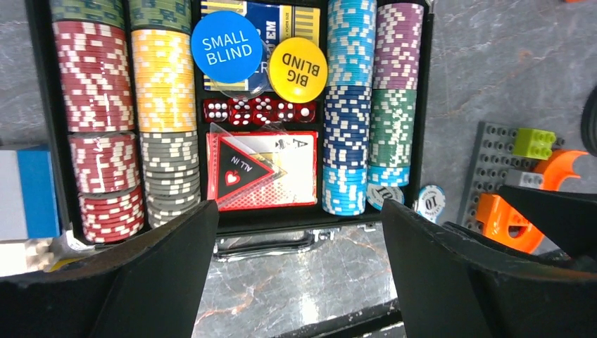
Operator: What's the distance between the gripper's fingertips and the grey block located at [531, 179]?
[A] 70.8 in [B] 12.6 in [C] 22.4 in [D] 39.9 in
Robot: B
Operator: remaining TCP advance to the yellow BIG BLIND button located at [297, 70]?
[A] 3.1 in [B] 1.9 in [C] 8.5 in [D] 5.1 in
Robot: D
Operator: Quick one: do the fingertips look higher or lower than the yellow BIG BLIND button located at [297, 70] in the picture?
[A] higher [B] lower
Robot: B
